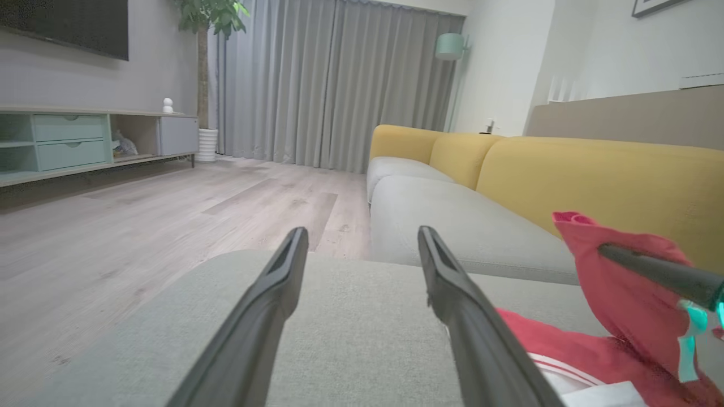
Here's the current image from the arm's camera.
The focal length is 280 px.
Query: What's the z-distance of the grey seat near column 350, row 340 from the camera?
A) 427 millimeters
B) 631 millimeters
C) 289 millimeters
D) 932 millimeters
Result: C) 289 millimeters
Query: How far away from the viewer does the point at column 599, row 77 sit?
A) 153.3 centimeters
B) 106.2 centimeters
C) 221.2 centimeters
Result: A) 153.3 centimeters
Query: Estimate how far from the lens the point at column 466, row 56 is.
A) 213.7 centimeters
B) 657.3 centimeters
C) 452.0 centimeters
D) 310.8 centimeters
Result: D) 310.8 centimeters
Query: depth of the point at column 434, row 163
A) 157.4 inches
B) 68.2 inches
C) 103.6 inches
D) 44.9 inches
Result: C) 103.6 inches
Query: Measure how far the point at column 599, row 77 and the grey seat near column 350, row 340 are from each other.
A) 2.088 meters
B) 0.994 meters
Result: A) 2.088 meters
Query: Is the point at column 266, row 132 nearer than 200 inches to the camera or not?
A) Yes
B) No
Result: A) Yes
